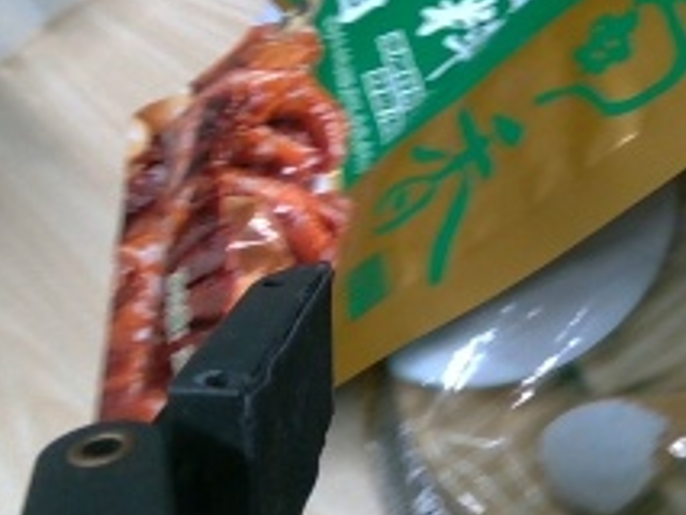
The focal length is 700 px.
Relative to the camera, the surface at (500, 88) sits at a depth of 16.3 cm.
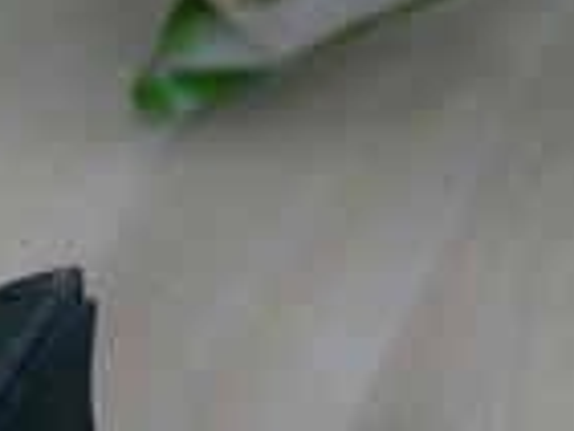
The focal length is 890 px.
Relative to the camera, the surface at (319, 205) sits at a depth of 21.5 cm.
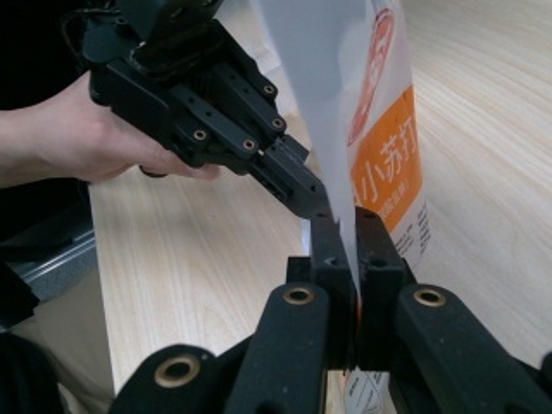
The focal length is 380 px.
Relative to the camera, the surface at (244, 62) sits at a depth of 21.1 cm.
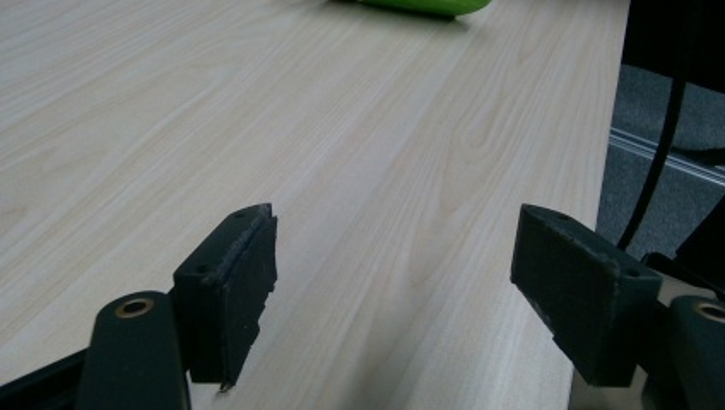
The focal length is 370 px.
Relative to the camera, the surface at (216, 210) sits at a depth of 17.4 cm.
